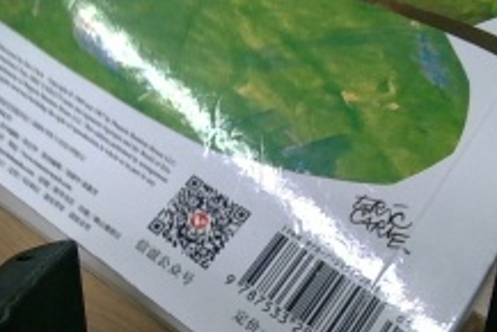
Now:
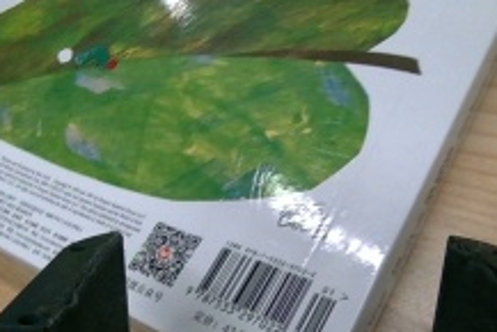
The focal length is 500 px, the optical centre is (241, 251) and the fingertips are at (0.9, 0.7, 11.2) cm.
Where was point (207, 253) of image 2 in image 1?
[256, 234]
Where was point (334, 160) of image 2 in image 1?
[423, 154]
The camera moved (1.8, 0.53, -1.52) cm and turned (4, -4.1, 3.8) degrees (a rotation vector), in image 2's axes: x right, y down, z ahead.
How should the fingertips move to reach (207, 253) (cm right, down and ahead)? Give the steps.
Match in image 1: (256, 234)
Lens distortion: small
Corrected for the turn = (256, 234) rotated by (-4, 4.1, -3.8) degrees = (292, 267)
Disparity in x = 292 - 207 = 85 px
Pixels from centre = 292 - 241 = 51 px
Depth = (focal length × move right - pixels from centre × move ahead) / disparity = (500 × 1.8 - 51 × (-1.52)) / 85 = (900 - (-77.52)) / 85 = 977.52 / 85 = 11.5 cm
Right of the camera = (x - centre x) × depth / focal length = (207 - 241) × 11.5 / 500 = -0.8 cm
Down from the camera = (y - centre y) × depth / focal length = (253 - 251) × 11.5 / 500 = 0.0 cm
Offset = (right, down, depth) - fingertips = (-0.8, 0.0, 11.5) - (0.9, 0.7, 11.2) = (-1.7, -0.7, 0.3) cm
If I closed now, would that point be between the fingertips? yes
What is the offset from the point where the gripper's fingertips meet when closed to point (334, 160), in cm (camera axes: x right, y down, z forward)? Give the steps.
Match in image 1: (423, 154)
Lens distortion: small
Corrected for the turn = (423, 154) rotated by (-4, 4.1, -3.8) degrees = (456, 174)
Disparity in x = 456 - 334 = 122 px
Pixels from centre = 456 - 241 = 215 px
Depth = (focal length × move right - pixels from centre × move ahead) / disparity = (500 × 1.8 - 215 × (-1.52)) / 122 = (900 - (-326.8)) / 122 = 1226.8 / 122 = 10.1 cm
Right of the camera = (x - centre x) × depth / focal length = (334 - 241) × 10.1 / 500 = 1.9 cm
Down from the camera = (y - centre y) × depth / focal length = (160 - 251) × 10.1 / 500 = -1.8 cm
Offset = (right, down, depth) - fingertips = (1.9, -1.8, 10.1) - (0.9, 0.7, 11.2) = (1.0, -2.5, -1.1) cm
If I closed now, would that point be between the fingertips? no
